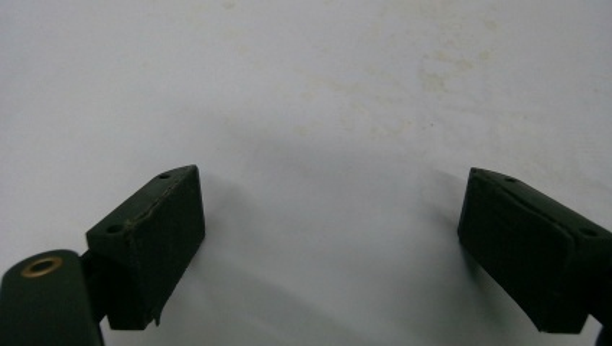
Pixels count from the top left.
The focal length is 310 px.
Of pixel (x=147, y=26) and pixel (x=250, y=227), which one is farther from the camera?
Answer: pixel (x=147, y=26)
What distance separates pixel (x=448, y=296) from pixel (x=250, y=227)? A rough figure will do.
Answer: about 65 millimeters
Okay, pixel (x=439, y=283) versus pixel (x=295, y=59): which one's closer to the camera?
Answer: pixel (x=439, y=283)
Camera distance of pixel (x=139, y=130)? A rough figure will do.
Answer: about 119 millimeters
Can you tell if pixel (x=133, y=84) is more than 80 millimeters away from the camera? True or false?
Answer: true
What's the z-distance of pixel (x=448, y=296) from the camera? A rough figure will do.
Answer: about 95 millimeters
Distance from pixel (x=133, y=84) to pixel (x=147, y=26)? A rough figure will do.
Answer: about 35 millimeters
